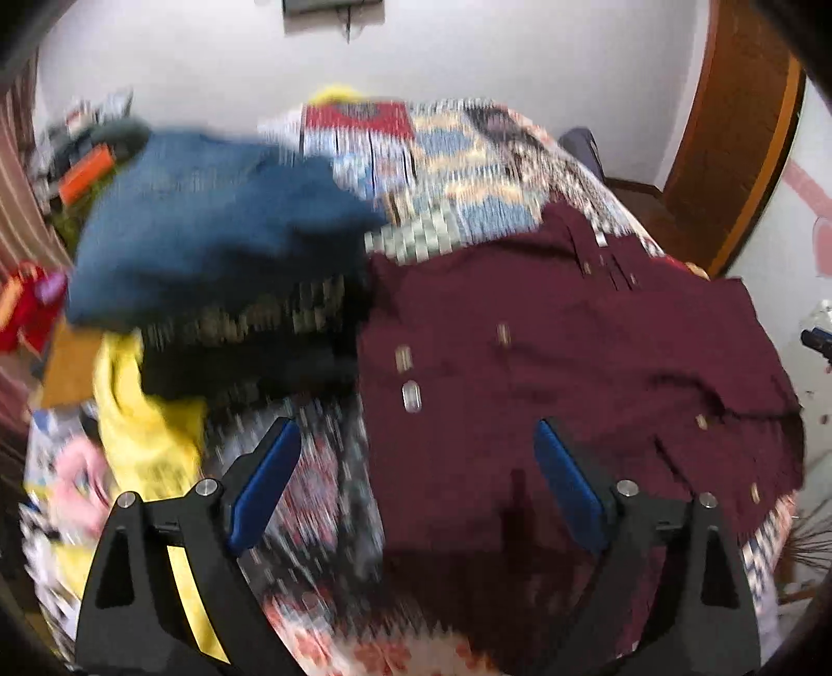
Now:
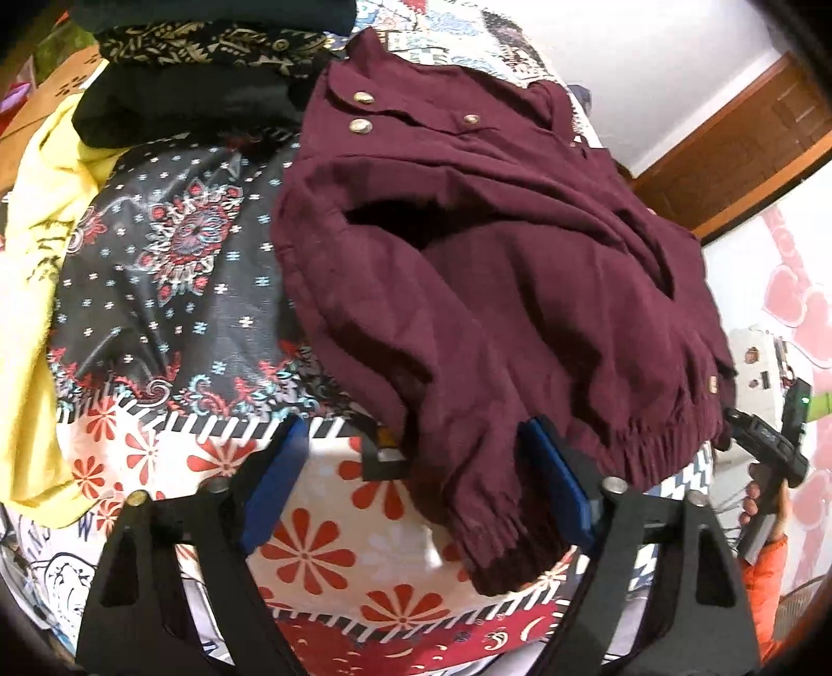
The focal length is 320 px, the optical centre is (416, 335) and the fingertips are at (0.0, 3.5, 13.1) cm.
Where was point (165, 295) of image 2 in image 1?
[298, 542]
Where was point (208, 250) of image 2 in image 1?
[321, 506]
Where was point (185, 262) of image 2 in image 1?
[305, 514]
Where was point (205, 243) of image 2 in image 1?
[316, 499]
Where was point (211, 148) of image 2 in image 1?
[284, 399]
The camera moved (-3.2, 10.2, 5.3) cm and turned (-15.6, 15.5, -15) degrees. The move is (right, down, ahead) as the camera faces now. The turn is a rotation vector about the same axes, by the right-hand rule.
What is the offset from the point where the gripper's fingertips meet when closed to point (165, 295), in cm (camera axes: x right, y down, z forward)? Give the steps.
Match in image 1: (298, 542)
Lens distortion: too large to triangulate
Depth ≈ 16.1 cm
Right of the camera ≈ -16.6 cm
Down from the camera ≈ -2.7 cm
Offset = (right, down, depth) - fingertips = (-16.6, -2.7, 16.1) - (0.0, 3.5, 13.1) = (-16.6, -6.2, 3.0) cm
Is that point where the fingertips would close? no
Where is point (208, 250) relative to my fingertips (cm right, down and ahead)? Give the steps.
Match in image 1: (321, 506)
Lens distortion: too large to triangulate
Depth ≈ 17.1 cm
Right of the camera ≈ -13.5 cm
Down from the camera ≈ -5.5 cm
Offset = (right, down, depth) - fingertips = (-13.5, -5.5, 17.1) - (0.0, 3.5, 13.1) = (-13.5, -9.0, 4.0) cm
Is that point where the fingertips would close? no
